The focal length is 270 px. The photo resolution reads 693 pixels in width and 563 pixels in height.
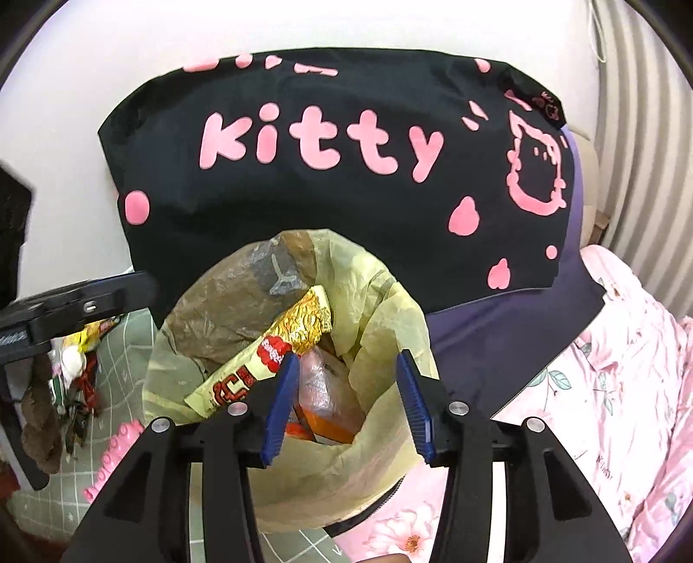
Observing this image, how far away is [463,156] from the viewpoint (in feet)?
0.990

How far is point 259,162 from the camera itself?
8.90 inches

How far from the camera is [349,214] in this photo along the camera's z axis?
268 mm

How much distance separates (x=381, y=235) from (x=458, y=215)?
136 millimetres

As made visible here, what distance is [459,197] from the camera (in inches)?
13.14

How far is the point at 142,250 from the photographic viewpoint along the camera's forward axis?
0.728 feet

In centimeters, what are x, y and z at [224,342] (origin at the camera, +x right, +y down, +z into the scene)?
(-11.1, 4.7, 22.2)

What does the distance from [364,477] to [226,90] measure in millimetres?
350

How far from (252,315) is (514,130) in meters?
0.513

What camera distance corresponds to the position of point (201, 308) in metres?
0.208

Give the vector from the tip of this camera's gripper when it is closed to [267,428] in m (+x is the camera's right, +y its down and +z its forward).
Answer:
(-0.025, 0.005, -0.058)

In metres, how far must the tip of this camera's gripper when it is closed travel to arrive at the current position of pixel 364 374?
0.053

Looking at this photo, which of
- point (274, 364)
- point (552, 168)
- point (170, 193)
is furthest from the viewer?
point (552, 168)

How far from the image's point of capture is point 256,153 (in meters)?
0.224

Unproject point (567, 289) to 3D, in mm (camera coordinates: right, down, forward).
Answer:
(582, -3, 528)

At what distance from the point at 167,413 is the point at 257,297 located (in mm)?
129

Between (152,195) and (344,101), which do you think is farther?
(344,101)

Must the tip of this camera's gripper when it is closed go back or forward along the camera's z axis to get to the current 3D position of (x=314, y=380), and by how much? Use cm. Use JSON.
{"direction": "forward", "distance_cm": 7.1}

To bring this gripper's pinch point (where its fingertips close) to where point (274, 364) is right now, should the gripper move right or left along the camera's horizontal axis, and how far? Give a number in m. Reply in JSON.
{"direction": "left", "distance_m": 0.055}

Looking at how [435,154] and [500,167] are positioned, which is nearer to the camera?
[435,154]

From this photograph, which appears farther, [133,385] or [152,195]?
[133,385]

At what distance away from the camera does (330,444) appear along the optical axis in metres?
0.179

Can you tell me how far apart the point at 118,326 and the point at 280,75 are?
1.264 ft

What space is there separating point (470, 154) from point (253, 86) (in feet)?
0.939

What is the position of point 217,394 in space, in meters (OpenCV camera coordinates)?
(-0.102, 0.081, 0.181)

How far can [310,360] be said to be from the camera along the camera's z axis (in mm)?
207

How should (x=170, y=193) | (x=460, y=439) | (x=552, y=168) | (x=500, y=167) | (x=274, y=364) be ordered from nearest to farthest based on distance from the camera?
1. (x=460, y=439)
2. (x=274, y=364)
3. (x=170, y=193)
4. (x=500, y=167)
5. (x=552, y=168)
